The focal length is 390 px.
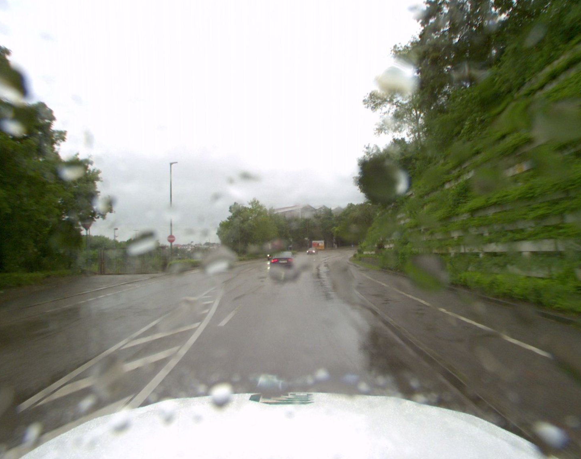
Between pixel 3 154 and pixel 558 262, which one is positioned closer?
pixel 558 262

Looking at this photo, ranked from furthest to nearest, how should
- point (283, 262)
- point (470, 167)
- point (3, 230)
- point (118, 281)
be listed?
point (283, 262) > point (118, 281) > point (470, 167) > point (3, 230)

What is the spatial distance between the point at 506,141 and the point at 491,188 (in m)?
1.55

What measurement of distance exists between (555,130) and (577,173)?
281 cm

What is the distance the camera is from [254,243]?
66.8 m

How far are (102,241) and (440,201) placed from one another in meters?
17.9

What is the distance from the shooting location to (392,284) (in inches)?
539

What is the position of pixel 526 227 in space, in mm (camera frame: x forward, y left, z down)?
(9844, -5776, -24)

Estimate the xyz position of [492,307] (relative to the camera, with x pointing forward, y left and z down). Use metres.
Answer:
(8.21, -4.16, 1.61)

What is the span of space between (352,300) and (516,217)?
15.8 ft

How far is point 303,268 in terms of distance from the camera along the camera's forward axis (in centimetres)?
2498

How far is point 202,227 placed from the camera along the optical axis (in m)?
30.0

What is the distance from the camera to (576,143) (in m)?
9.38

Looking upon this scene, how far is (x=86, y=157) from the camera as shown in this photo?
1961 cm

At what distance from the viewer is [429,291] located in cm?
1136

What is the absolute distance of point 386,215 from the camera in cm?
3411

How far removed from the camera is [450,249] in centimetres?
1506

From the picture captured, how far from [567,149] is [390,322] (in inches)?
254

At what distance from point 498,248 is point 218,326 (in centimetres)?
816

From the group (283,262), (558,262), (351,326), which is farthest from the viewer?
(283,262)

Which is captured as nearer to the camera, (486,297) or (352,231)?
(486,297)

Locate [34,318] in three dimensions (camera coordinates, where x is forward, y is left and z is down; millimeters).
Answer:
(8312, 5662, 1937)
